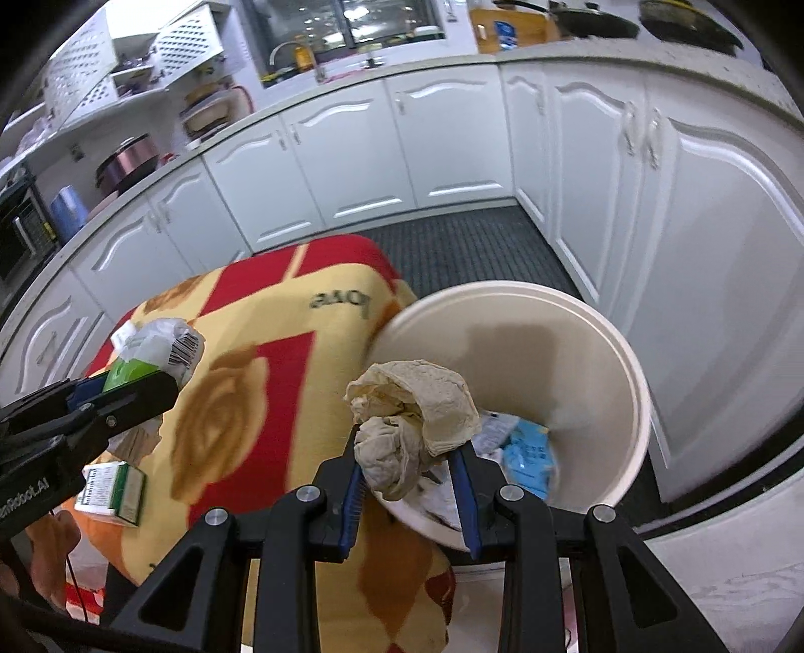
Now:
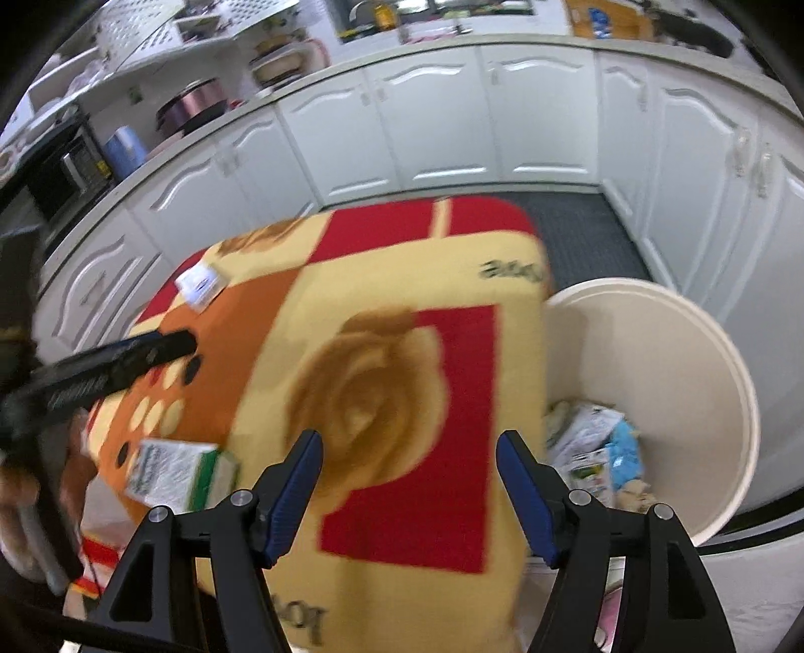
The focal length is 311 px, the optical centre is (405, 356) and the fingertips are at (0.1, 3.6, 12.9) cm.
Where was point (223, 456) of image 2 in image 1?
[132, 468]
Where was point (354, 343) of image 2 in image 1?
[215, 377]
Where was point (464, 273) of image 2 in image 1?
[299, 307]
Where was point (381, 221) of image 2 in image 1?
[254, 271]
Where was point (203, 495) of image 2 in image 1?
[119, 497]
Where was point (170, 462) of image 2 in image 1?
[101, 478]
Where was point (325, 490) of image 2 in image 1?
[191, 487]
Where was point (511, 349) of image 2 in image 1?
[318, 365]
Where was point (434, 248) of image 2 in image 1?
[283, 290]
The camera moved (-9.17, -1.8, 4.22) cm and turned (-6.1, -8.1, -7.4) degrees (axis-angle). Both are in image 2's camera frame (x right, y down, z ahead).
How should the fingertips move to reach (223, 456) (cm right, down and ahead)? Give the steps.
Same point in image 1: (132, 468)
Lens distortion: too large to triangulate
Depth by eye ≈ 16.3 cm
Right of the camera ≈ -11.3 cm
Down from the camera ≈ 6.2 cm
Offset = (right, down, depth) - fingertips = (-11.3, 6.2, 16.3) - (0.1, 3.6, 12.9) = (-11.4, 2.6, 3.4) cm
Between the fingers? no
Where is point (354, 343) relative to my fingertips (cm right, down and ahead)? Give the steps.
Same point in image 1: (215, 377)
Lens distortion: too large to triangulate
Depth by eye ≈ 20.9 cm
Right of the camera = (x - centre x) · depth / focal length = (354 - 405) · 20.9 / 311 = -3.4 cm
Down from the camera = (y - centre y) · depth / focal length = (343 - 356) · 20.9 / 311 = -0.9 cm
Offset = (right, down, depth) - fingertips = (-3.4, -0.9, 20.9) - (0.1, 3.6, 12.9) = (-3.5, -4.5, 8.0) cm
Between the fingers? no
